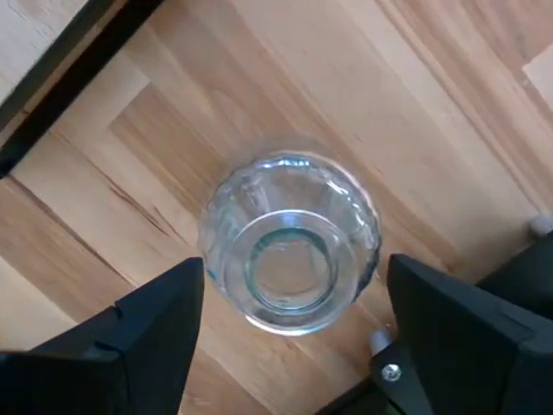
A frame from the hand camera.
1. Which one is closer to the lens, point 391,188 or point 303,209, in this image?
point 303,209
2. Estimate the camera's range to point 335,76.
6.9 in
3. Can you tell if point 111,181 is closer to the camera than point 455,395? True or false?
false
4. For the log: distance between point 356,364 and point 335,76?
6.2 in
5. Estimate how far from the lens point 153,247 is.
7.8 in
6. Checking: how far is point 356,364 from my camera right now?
8.6 in
